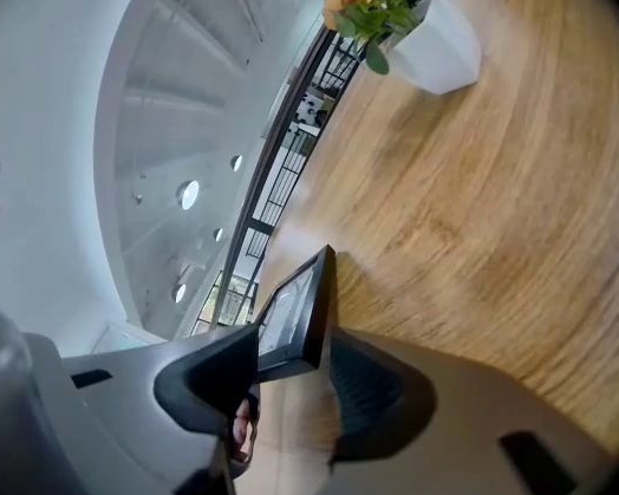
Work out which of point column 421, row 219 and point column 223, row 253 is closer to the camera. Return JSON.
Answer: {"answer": "point column 421, row 219"}
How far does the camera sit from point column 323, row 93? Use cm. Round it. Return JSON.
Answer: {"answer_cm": 433}
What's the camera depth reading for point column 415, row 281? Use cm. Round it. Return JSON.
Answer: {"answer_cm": 11}
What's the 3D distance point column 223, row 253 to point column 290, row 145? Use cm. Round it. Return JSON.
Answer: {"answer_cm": 446}
